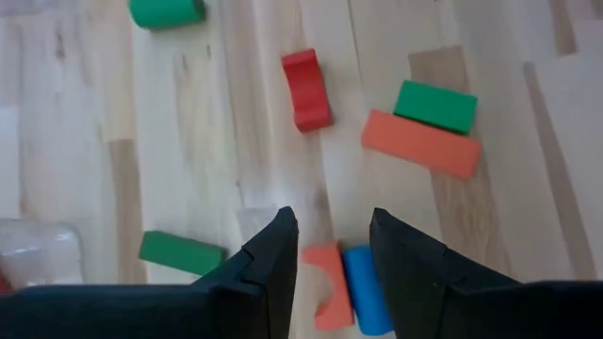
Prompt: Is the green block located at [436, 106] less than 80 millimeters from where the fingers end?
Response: No

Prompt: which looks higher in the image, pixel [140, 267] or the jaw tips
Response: The jaw tips

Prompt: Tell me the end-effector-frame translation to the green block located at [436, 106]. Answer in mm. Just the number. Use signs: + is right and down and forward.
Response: (+96, -21, +152)

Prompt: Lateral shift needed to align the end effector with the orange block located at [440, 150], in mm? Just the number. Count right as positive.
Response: +97

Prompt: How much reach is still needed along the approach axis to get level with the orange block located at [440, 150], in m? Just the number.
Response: 0.135

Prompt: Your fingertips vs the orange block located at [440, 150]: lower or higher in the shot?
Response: Lower

